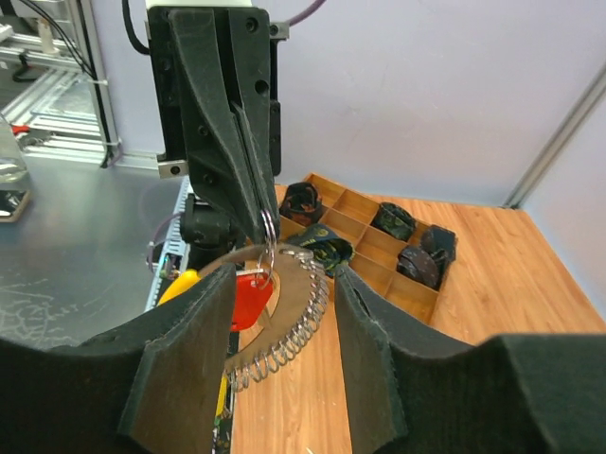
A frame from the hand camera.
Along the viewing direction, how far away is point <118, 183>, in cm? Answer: 77.3 centimetres.
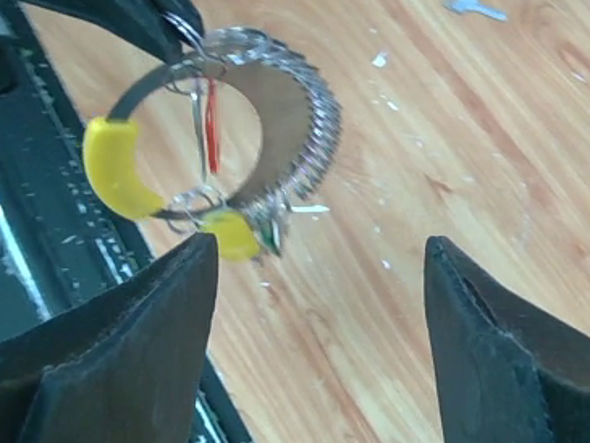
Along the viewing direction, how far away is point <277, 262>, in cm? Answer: 45.6 centimetres.
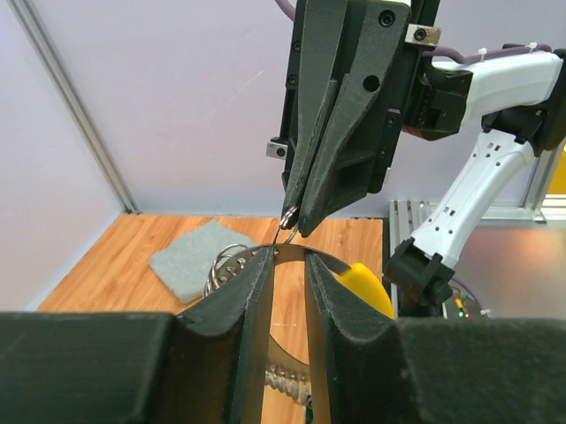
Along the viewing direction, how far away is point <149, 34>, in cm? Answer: 68.7 centimetres.
